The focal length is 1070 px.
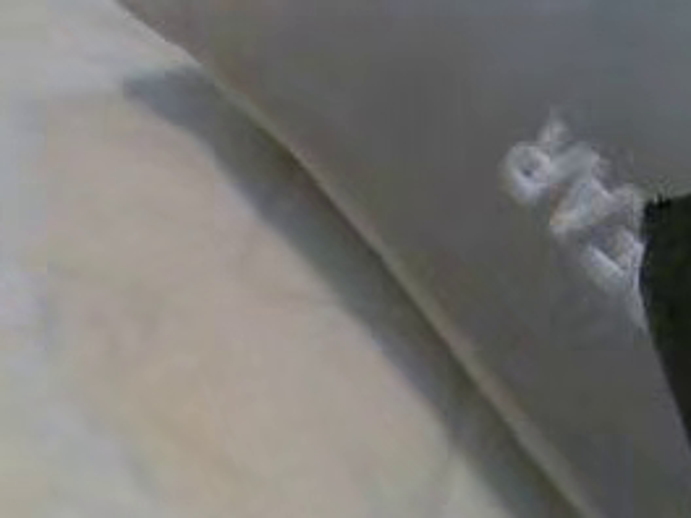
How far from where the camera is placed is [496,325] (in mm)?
304

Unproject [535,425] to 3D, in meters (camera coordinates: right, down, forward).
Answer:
(0.049, 0.044, 0.300)

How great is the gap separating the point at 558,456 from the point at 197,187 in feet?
0.69

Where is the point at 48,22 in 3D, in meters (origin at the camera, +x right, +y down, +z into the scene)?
(-0.159, -0.126, 0.550)

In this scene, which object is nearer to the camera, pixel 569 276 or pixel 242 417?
pixel 569 276

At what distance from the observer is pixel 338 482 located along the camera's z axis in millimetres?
344

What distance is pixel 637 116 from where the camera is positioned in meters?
0.29

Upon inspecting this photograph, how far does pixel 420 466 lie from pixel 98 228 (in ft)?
0.53

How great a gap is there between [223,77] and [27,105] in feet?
0.41

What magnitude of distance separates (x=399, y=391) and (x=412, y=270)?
57 mm

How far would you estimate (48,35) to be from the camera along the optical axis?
21.25 inches

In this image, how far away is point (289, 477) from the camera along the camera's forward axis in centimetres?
34.3

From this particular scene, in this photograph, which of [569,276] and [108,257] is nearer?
[569,276]

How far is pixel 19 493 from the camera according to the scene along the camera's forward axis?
329mm

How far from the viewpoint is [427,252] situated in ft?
1.06

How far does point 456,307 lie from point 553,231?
0.04 m

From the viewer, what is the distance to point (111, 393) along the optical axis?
1.185 feet

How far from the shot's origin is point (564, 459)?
29.3 cm

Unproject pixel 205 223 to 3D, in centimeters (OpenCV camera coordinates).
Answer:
(-5.7, -1.4, 43.1)

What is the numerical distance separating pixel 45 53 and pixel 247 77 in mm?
177
